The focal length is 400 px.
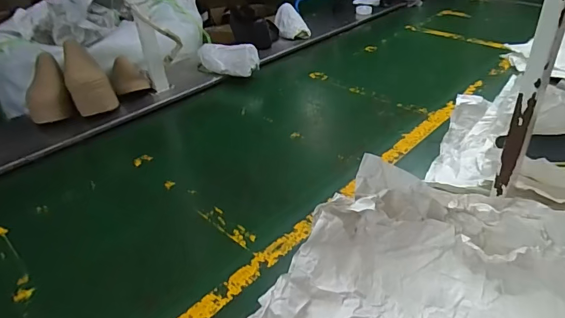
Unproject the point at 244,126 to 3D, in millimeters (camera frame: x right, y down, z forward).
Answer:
(-114, -99, 1218)

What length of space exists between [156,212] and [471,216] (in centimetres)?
72.4

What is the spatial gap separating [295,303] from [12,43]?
3.799 ft

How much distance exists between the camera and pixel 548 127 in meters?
0.701

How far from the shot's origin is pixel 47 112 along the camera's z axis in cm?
101.5

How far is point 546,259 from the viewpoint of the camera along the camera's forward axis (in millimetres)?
432

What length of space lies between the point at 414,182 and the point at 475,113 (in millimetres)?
362

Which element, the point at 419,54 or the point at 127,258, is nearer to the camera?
the point at 127,258

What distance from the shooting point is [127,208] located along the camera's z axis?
94.0 cm

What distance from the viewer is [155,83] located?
1115 mm

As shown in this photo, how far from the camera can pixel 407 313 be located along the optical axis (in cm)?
47.4

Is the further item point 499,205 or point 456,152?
point 456,152

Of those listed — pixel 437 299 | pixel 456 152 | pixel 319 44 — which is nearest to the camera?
pixel 437 299

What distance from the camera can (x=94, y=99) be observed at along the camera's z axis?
1.032 metres

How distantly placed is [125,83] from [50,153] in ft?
1.026

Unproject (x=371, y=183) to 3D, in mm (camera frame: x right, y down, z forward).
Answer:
(122, 33, 538)

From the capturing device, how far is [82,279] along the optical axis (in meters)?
0.784

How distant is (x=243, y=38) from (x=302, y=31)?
8.43 inches

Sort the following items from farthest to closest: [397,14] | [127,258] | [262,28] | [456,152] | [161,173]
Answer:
[397,14] > [262,28] > [161,173] > [127,258] > [456,152]

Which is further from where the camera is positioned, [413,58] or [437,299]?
[413,58]

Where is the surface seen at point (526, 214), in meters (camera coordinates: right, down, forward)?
(0.306, 0.070, 0.489)

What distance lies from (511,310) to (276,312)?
0.277 meters

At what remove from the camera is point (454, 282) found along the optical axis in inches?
19.72
